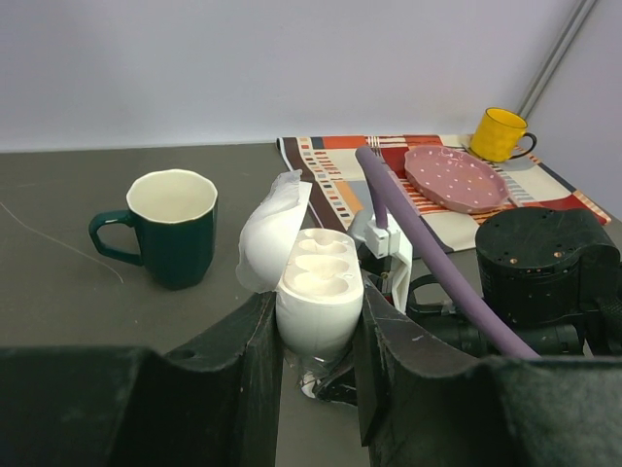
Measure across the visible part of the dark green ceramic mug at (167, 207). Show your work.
True size ~ 11.2 cm
Edges: (138, 265), (187, 170)
Size in the image = sqrt((187 - 138)**2 + (265 - 170)**2) = 107 px
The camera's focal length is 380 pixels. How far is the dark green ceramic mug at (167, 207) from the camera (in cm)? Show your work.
Depth = focal length * true size / size in the image = 380 * 11.2 / 107 = 39.8 cm
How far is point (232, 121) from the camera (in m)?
0.673
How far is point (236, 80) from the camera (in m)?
0.628
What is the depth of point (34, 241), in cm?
43.4
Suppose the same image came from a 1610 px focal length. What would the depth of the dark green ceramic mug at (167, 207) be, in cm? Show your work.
Depth = focal length * true size / size in the image = 1610 * 11.2 / 107 = 168.5 cm
